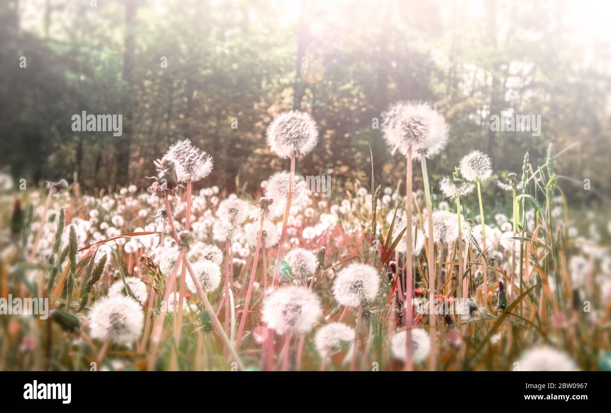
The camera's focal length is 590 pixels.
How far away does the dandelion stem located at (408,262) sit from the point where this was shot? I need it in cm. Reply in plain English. In camera coordinates, the dandelion stem located at (408,262) has a depth of 43.7 centimeters.
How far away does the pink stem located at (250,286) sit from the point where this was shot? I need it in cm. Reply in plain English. In camera coordinates, the pink stem located at (250,286) has a depth of 54.8 centimeters.
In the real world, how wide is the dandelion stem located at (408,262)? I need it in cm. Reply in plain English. The true width of the dandelion stem located at (408,262) is 0.4 centimeters.
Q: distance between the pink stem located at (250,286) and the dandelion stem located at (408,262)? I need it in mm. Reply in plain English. Taking depth into account, the pink stem located at (250,286) and the dandelion stem located at (408,262) are 172 millimeters apart.
